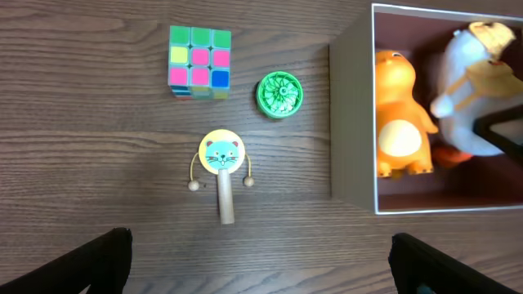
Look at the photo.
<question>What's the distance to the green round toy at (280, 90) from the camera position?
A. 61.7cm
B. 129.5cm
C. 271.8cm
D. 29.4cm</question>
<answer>D</answer>
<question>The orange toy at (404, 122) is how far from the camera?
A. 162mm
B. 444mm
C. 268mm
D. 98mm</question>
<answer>C</answer>
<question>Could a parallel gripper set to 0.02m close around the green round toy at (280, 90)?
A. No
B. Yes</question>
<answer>A</answer>
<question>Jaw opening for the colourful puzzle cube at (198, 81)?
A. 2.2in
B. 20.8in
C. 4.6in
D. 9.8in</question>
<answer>A</answer>
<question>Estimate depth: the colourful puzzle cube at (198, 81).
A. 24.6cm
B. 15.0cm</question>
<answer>A</answer>
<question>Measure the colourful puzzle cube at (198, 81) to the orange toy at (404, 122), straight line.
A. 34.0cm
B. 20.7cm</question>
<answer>B</answer>
